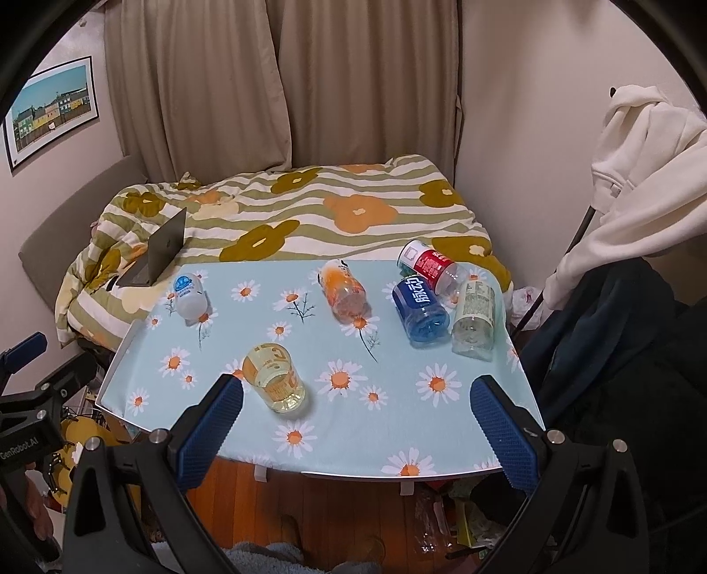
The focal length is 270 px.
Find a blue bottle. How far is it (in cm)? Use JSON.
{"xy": [423, 315], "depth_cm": 36.8}
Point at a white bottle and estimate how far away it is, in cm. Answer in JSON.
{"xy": [192, 303], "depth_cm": 42.2}
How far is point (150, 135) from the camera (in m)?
1.144
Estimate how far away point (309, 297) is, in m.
0.477
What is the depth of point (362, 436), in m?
0.307
